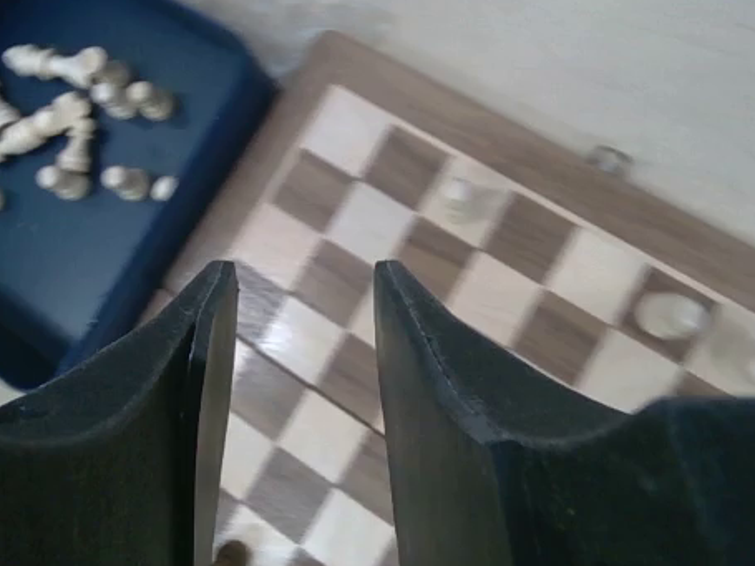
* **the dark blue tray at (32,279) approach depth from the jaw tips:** 12.2 cm
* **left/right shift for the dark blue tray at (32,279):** left 14.5 cm
